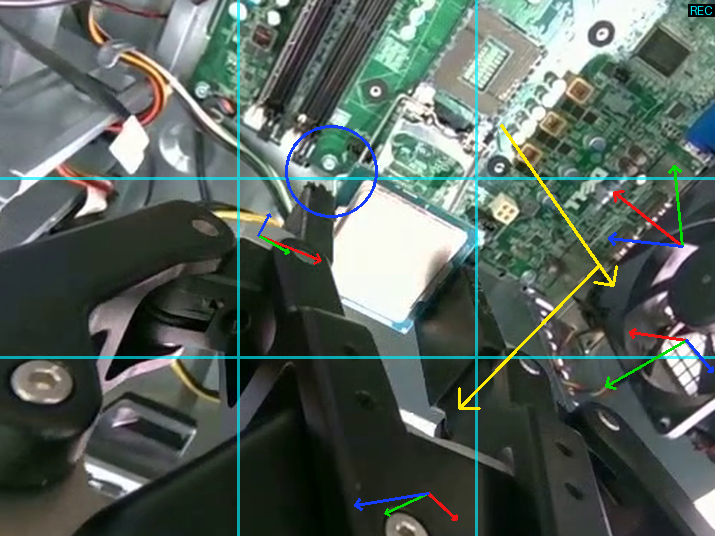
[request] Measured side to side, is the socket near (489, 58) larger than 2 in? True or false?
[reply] False.
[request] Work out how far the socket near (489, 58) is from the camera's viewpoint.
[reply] 10.5 in.
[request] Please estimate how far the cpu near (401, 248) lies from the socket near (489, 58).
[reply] I get 6.4 in.
